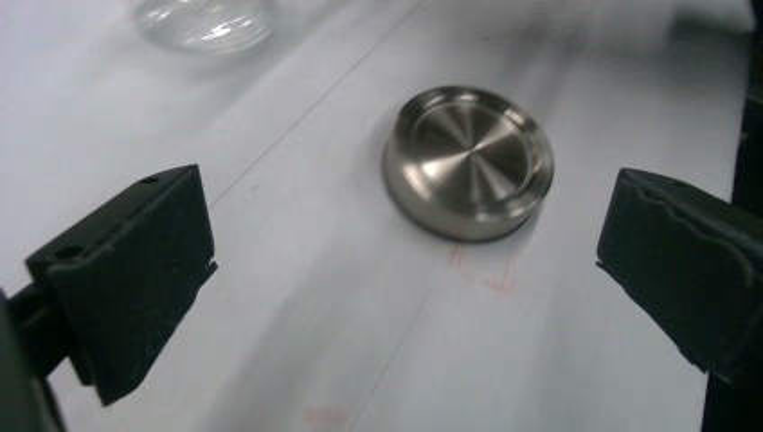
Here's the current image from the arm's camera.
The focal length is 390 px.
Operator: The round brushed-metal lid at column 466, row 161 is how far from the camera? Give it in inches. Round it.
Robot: 7
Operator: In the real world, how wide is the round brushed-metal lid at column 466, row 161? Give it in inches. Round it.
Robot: 3
